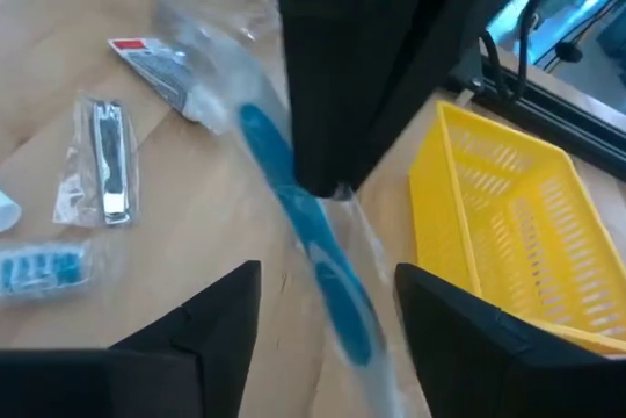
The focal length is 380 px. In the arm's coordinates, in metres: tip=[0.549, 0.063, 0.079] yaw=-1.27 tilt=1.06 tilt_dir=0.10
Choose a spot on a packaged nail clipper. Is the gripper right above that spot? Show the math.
Packaged nail clipper: pixel (107, 174)
Where the gripper would land: (260, 359)
Error right in the picture ≈ -0.089 m
Error up in the picture ≈ 0.080 m
Picture right, in the arm's axes = (cos(yaw), sin(yaw)) = (cos(-1.27), sin(-1.27)) = (0.296, -0.955)
Picture up, in the arm's axes = (-sin(yaw), cos(yaw)) = (0.955, 0.296)
Move = error right × picture right + error up × picture up = -0.089 × (0.296, -0.955) + 0.080 × (0.955, 0.296) = (0.050, 0.109) m
New position = tip + move = (0.549, 0.063) + (0.050, 0.109) = (0.599, 0.172) m
Distance to move = √(0.050² + 0.109²) = 0.120 m
Lined up (within 0.02 m)? 0.120 ≥ 0.02, so no
